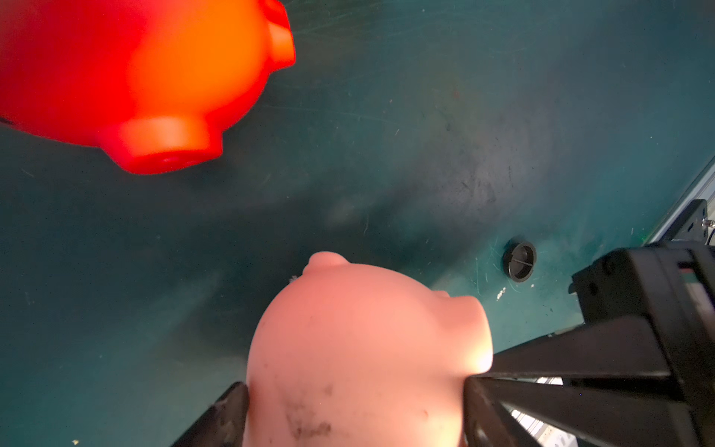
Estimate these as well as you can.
Prompt: As seen by the hand camera, should the hand move up or down to line up on the peach-pink piggy bank located at (368, 348)?
[A] up [B] down
Response: A

Prompt: As seen by the hand camera, should the hand move up or down to line up on the red piggy bank located at (135, 78)?
[A] down [B] up
Response: B

Prompt: The red piggy bank located at (135, 78) is on the left or the right of the end effector?
[A] left [B] right
Response: A

Prompt: Give the horizontal offset in the image from the fingertips to the peach-pink piggy bank located at (368, 348).
Response: Right by 0.5 cm

Prompt: how far do I still have to push forward to be even with the red piggy bank located at (135, 78)
Response: 0.7 cm

